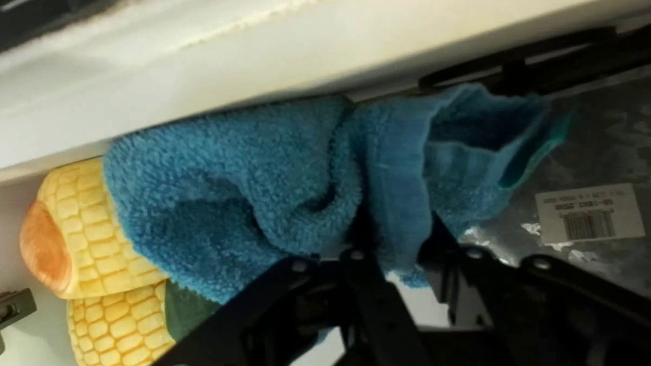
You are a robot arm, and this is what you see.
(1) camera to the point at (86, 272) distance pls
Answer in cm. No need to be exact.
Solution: around 19 centimeters
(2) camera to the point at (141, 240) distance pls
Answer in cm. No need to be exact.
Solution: around 14 centimeters
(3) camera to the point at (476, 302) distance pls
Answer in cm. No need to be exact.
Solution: around 10 centimeters
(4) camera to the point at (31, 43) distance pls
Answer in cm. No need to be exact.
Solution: around 10 centimeters
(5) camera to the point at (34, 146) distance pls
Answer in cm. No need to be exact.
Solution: around 14 centimeters
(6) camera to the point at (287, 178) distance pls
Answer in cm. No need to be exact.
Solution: around 13 centimeters
